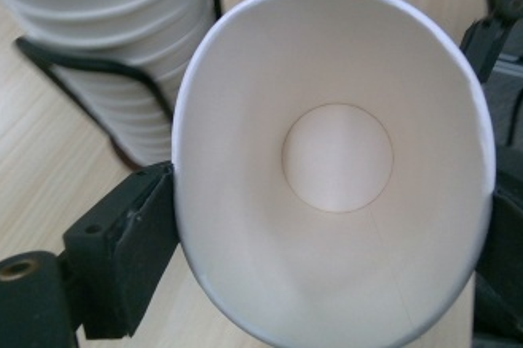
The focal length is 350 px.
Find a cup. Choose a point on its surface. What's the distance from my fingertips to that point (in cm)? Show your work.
Where the fingertips would meet: pixel (311, 180), depth ≈ 11.4 cm
Cup: pixel (334, 158), depth ≈ 12.9 cm
Forward = object depth - fingertip depth = 12.9 - 11.4 = 1.5 cm
Right of the fingertips ≈ 1.0 cm
Down from the fingertips ≈ -0.7 cm
Straight-line distance = √(forward² + right² + down²) = √(1.5² + 1.0² + (-0.7)²) = 1.9 cm
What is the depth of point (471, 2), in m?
0.376
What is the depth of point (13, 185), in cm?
25.4
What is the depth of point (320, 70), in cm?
10.5
